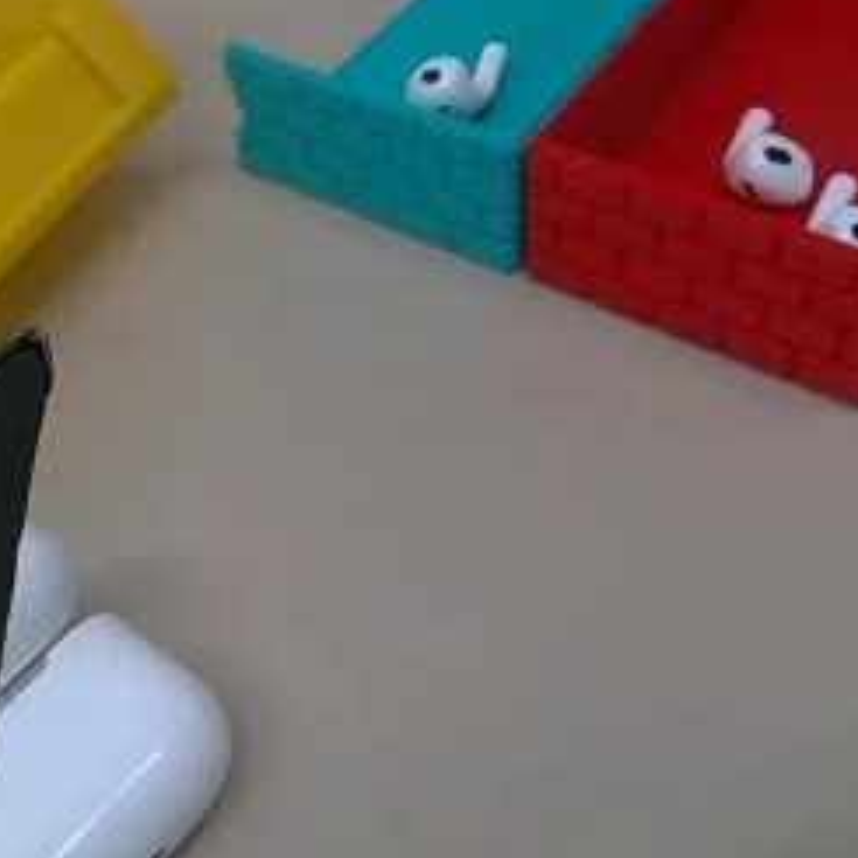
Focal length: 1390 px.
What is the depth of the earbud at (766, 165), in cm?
28.1
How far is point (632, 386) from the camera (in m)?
0.252
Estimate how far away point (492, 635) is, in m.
0.218
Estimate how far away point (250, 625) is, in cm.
22.2
